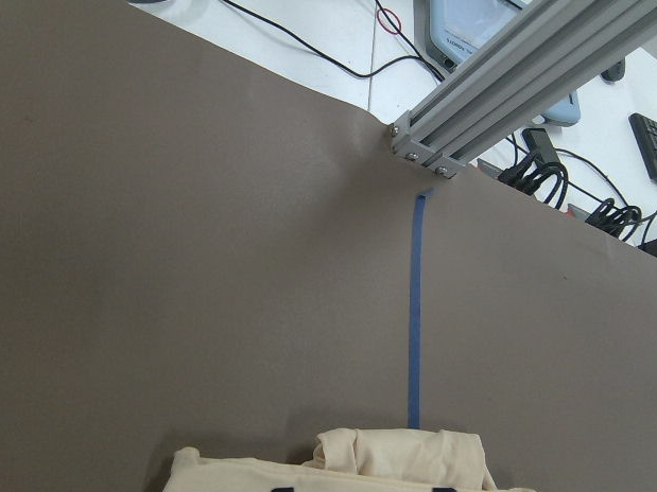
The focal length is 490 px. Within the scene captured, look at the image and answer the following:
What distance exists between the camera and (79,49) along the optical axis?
31.2 cm

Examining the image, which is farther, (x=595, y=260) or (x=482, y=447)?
(x=595, y=260)

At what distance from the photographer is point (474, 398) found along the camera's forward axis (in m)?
0.370

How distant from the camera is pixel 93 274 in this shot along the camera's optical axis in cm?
26.8

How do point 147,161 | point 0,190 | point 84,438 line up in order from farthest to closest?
point 147,161 → point 0,190 → point 84,438

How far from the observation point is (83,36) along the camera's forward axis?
12.48 inches

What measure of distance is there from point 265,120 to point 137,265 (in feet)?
0.486

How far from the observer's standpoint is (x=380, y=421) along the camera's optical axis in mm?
323

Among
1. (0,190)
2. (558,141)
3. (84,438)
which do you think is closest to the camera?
(84,438)

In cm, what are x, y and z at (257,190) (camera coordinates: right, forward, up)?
(-4.9, 34.0, 3.8)

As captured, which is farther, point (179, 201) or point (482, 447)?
point (482, 447)

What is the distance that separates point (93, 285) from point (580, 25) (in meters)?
0.318

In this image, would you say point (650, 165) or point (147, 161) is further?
point (650, 165)

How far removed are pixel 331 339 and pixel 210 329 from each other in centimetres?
8.2

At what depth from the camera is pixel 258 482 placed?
0.250m

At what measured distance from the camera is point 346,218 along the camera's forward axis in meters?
0.371

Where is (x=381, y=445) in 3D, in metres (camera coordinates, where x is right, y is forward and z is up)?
(0.032, 0.297, -0.121)

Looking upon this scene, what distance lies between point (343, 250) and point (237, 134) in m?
0.112

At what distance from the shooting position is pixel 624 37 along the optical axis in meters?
0.297

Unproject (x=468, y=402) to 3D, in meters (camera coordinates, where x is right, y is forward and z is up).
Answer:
(0.104, 0.366, -0.116)

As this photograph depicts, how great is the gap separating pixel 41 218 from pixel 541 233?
430 mm

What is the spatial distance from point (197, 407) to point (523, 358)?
27.5cm

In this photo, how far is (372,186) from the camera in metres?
0.395
